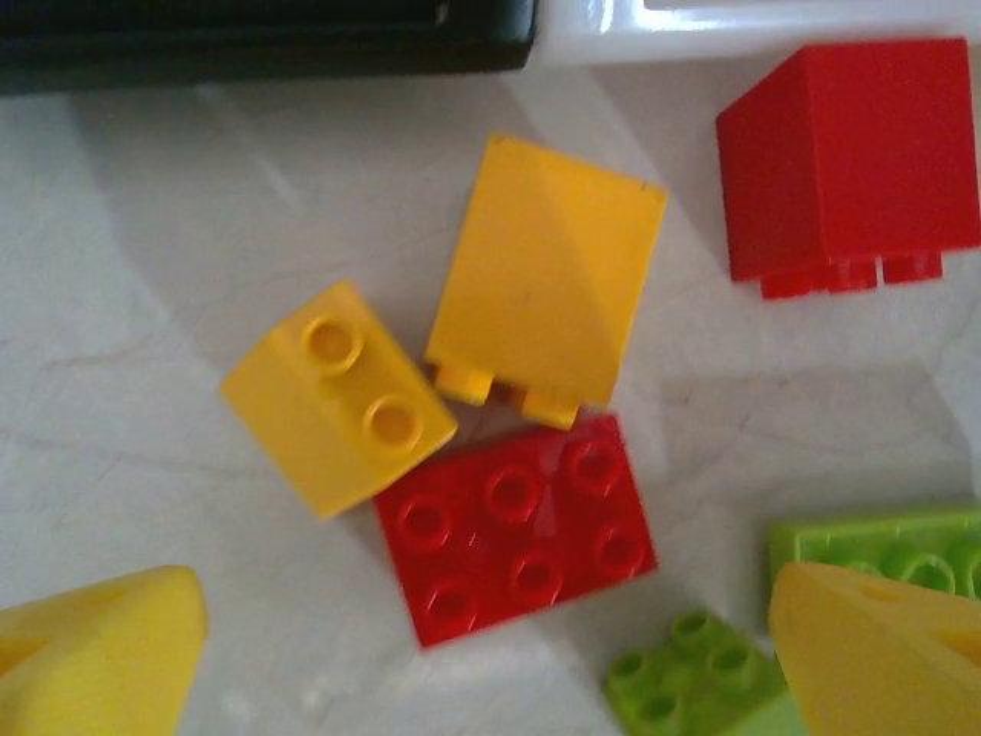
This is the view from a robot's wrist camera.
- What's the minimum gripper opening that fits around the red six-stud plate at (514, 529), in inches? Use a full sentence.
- The real width of the red six-stud plate at (514, 529) is roughly 1.2 inches.
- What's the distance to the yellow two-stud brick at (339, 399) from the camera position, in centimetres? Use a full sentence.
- The camera sees the yellow two-stud brick at (339, 399) at a depth of 9.7 centimetres.
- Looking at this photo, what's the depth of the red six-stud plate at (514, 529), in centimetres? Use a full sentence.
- The distance between the lens and the red six-stud plate at (514, 529) is 10.9 centimetres.
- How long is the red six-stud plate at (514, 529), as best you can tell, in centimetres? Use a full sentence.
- Physically, the red six-stud plate at (514, 529) is about 4.7 centimetres in length.
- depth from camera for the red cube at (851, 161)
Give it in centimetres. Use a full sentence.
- The distance between the lens and the red cube at (851, 161) is 10.5 centimetres.
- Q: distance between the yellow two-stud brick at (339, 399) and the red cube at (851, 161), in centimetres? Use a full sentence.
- The vector from the yellow two-stud brick at (339, 399) to the red cube at (851, 161) has a length of 9.7 centimetres.
